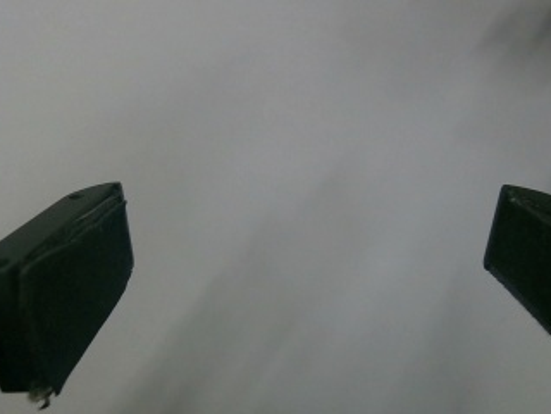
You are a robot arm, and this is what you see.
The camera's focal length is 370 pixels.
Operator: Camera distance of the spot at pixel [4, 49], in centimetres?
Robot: Around 19.4cm
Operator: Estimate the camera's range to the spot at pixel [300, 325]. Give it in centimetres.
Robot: Around 14.6cm
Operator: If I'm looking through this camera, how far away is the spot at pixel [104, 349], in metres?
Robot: Around 0.138m
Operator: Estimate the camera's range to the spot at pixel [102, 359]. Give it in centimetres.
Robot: Around 13.7cm
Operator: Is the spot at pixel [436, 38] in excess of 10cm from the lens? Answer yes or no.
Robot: Yes
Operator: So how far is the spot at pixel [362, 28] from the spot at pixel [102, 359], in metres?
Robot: Around 0.210m
